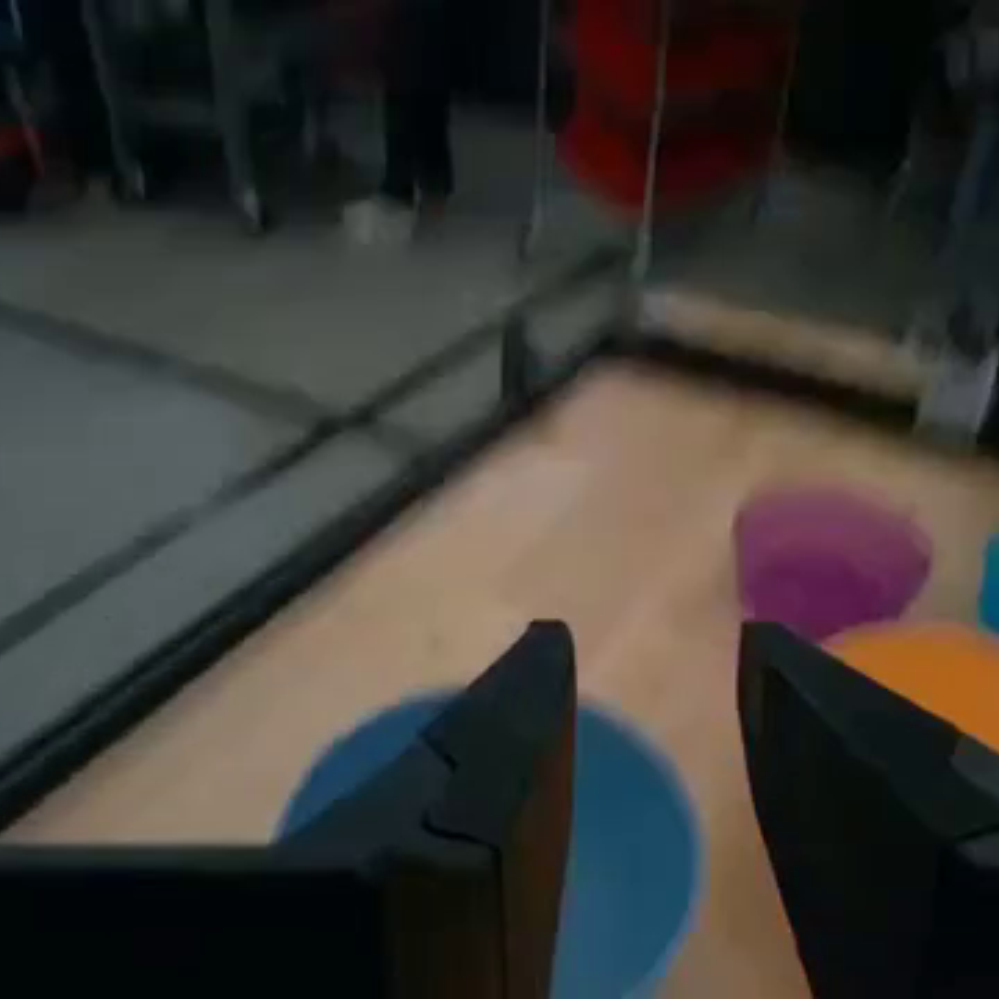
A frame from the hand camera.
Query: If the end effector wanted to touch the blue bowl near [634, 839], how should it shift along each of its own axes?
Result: 0.9 cm right, 19.1 cm down, 19.5 cm forward
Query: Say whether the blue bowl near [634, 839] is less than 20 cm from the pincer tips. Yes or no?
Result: no
